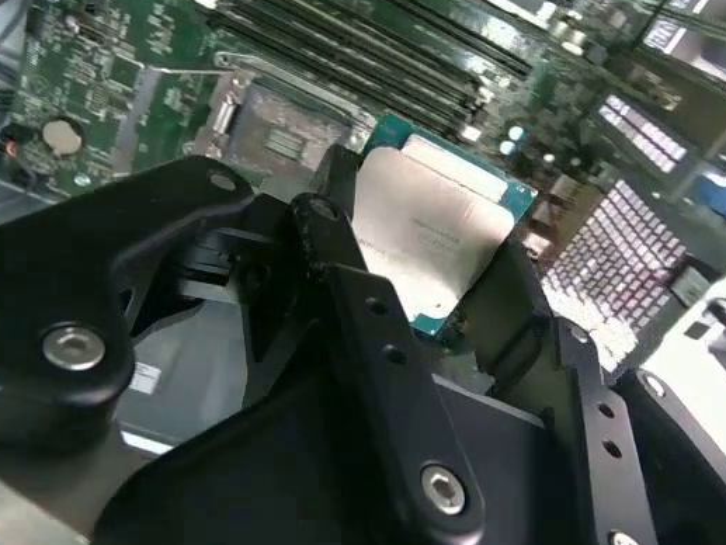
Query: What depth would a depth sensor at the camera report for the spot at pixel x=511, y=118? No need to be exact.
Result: ~31 cm
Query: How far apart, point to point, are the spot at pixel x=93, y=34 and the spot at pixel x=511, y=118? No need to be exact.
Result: ~23 cm
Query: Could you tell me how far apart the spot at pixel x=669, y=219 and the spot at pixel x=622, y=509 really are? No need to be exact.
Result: ~20 cm
